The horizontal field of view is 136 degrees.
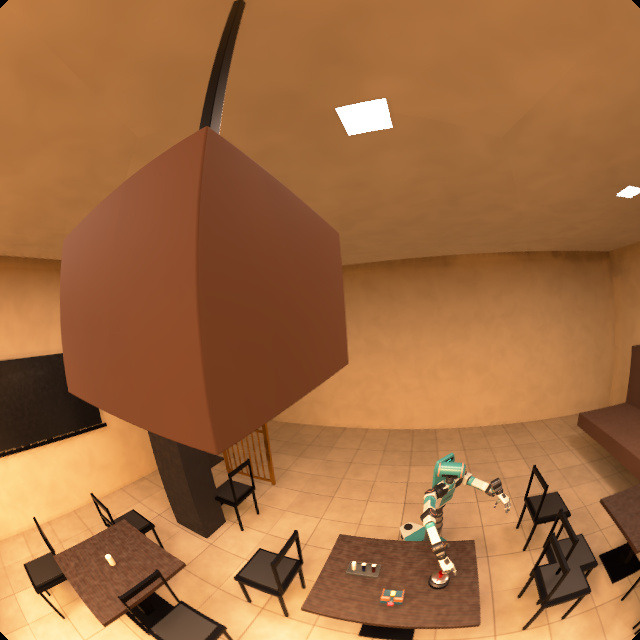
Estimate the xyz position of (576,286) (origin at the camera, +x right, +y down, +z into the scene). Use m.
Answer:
(5.426, -0.709, 3.824)

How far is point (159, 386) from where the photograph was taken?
0.596 ft

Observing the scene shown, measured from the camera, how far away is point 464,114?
1.021 metres

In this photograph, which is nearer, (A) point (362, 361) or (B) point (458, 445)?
(B) point (458, 445)

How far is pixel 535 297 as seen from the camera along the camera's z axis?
4.228 meters

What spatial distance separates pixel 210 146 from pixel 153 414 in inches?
8.77

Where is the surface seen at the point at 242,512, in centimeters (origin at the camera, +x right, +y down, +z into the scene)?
(-104.0, 258.4, 286.7)

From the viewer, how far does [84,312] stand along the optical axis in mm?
239

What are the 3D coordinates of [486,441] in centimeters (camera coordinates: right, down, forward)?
(312.9, 228.3, 403.0)

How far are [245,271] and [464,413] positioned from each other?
589.1cm

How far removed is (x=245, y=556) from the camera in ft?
6.738

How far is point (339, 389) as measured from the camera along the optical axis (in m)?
5.778

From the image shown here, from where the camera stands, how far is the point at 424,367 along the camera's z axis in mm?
5124

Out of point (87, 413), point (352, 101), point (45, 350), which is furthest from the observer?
point (87, 413)

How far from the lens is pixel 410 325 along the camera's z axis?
5.204m

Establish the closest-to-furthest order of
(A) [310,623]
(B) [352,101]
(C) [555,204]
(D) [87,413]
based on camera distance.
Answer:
(B) [352,101], (A) [310,623], (C) [555,204], (D) [87,413]

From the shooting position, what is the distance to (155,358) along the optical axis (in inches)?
7.14

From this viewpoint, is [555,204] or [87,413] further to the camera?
[87,413]

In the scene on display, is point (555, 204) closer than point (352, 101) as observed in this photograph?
No

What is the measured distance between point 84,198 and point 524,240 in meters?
5.709

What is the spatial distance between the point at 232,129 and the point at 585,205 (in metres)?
3.522

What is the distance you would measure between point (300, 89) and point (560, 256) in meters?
5.965

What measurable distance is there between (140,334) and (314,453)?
5077 millimetres
